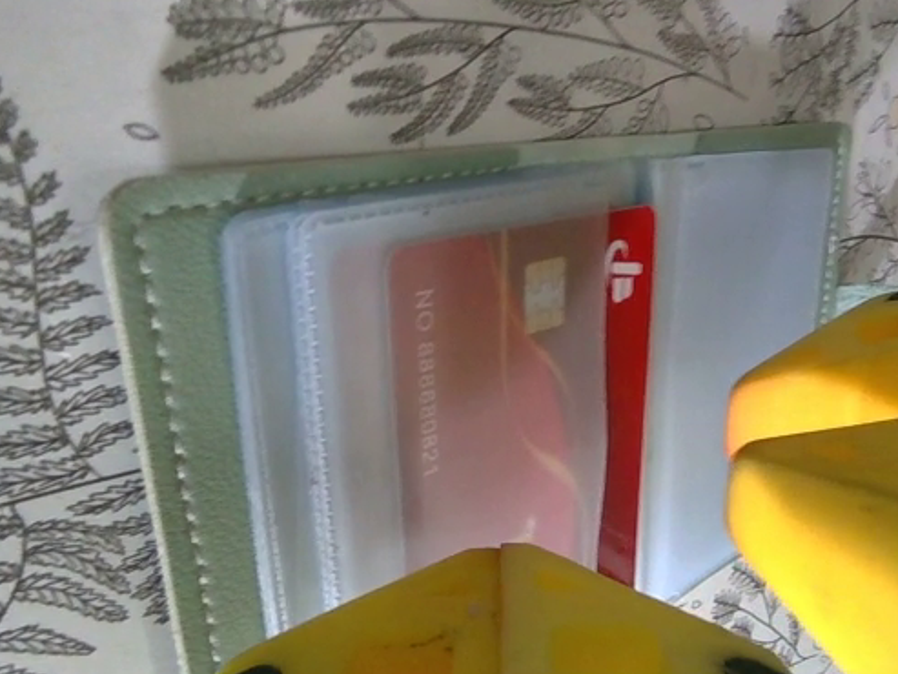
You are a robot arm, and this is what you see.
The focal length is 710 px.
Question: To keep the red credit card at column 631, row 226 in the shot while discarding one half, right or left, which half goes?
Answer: left

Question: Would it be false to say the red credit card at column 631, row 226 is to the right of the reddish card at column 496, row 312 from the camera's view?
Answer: no

